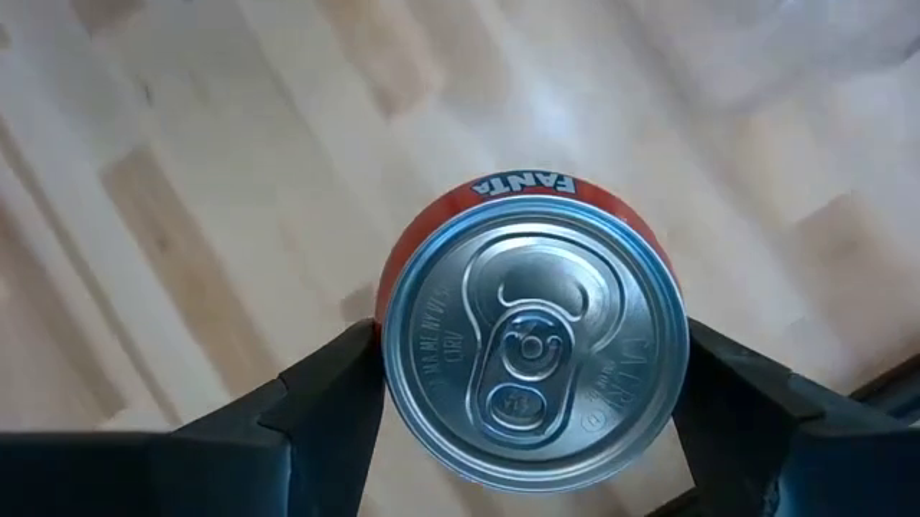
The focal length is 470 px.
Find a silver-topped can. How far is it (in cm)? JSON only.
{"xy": [535, 342], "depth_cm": 8.3}
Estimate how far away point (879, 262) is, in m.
0.278
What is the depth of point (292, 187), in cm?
28.9
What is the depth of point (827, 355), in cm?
27.9
